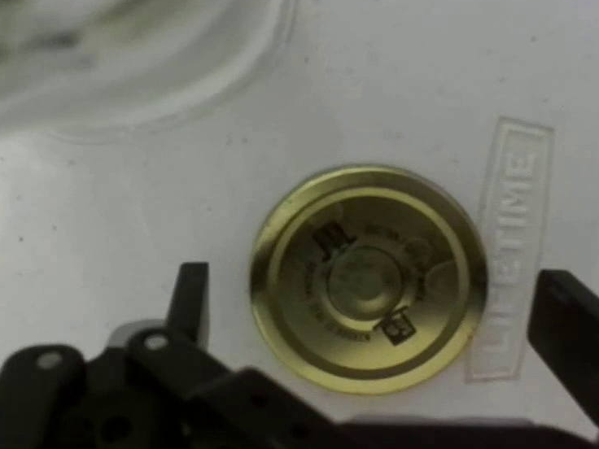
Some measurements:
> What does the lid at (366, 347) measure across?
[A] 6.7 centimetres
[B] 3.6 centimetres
A
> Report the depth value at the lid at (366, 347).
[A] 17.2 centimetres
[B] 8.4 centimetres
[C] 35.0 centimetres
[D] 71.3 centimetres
A
